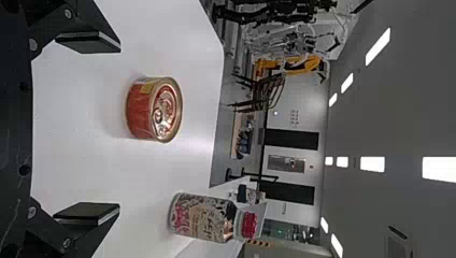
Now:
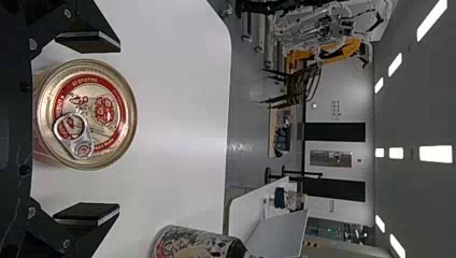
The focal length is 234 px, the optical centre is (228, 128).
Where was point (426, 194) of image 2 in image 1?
[363, 198]
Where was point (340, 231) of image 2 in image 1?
[289, 232]
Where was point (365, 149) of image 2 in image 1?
[316, 157]
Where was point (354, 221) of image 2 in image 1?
[302, 223]
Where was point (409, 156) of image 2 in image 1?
[352, 165]
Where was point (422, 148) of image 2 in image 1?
[362, 158]
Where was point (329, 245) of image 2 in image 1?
[279, 245]
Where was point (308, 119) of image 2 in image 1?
[268, 125]
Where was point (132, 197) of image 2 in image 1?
[164, 167]
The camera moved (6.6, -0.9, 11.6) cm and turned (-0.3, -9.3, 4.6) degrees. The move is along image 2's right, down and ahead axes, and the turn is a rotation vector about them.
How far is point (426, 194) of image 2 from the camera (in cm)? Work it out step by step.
Match in image 1: (363, 198)
Lens distortion: small
Corrected for the turn = (363, 198) rotated by (0.3, 9.3, -4.6) degrees = (425, 191)
Shift in y = 191 - 194 = -3 px, too small to triangulate
Depth by eye ≈ 434.9 cm
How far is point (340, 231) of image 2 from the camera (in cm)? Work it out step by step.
Match in image 1: (289, 232)
Lens distortion: small
Corrected for the turn = (289, 232) rotated by (0.3, 9.3, -4.6) degrees = (340, 230)
Shift in y = 230 - 231 = -1 px, too small to triangulate
Depth by eye ≈ 925.7 cm
